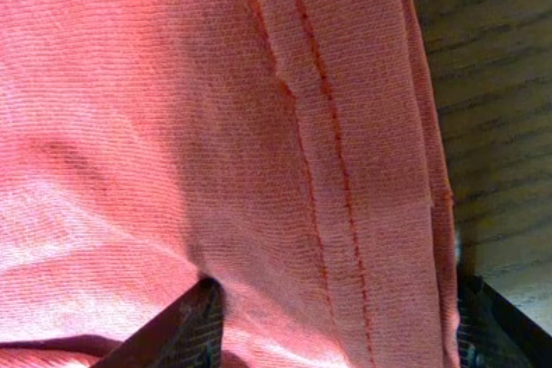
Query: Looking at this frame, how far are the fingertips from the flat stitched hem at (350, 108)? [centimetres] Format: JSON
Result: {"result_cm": 4}
